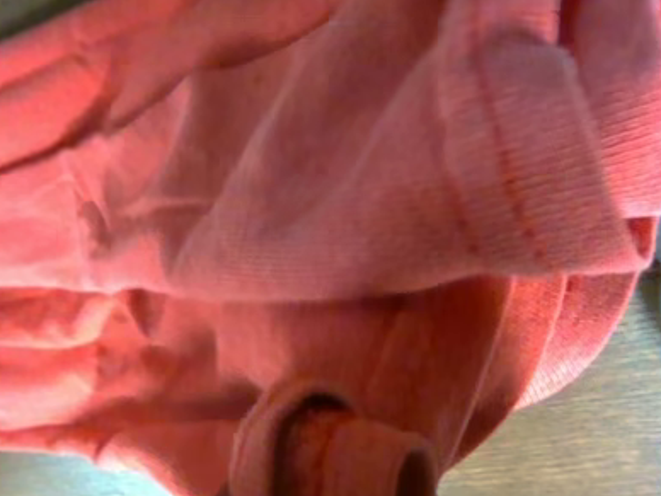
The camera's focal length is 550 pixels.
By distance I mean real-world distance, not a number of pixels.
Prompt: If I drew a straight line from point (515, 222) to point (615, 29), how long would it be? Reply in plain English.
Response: I get 4.0 cm.

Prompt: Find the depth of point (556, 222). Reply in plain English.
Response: Depth: 10.0 cm.

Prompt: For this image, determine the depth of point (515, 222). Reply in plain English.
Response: It's 10.2 cm away.

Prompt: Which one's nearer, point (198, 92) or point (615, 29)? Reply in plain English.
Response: Pretty sure it's point (615, 29).

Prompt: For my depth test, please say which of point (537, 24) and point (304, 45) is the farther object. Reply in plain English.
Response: Point (304, 45) is further.

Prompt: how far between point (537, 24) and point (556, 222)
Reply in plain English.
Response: It comes to 3.5 cm.

